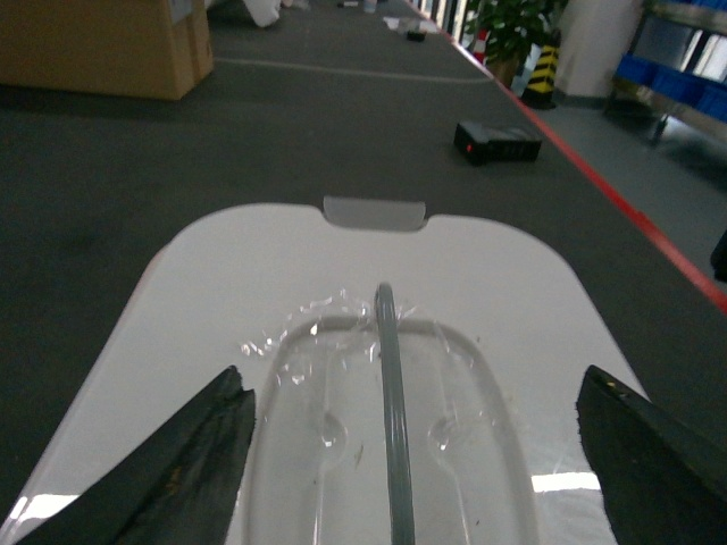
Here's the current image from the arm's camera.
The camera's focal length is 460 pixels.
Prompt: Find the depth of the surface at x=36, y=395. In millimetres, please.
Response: 359 mm

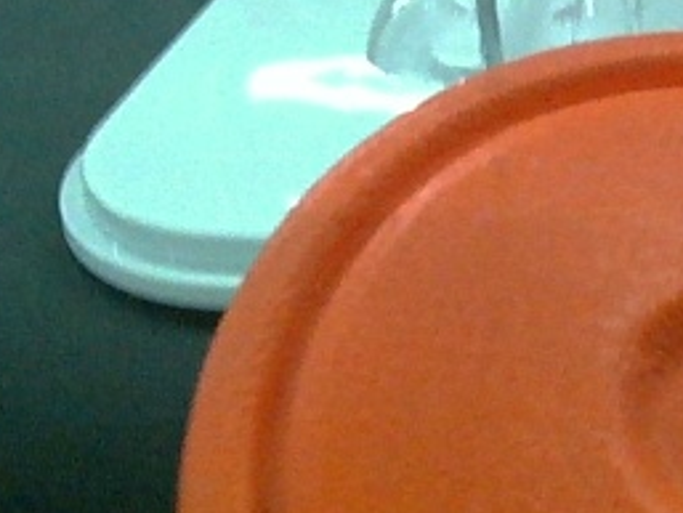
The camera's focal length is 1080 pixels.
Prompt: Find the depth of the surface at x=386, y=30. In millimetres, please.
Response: 403 mm

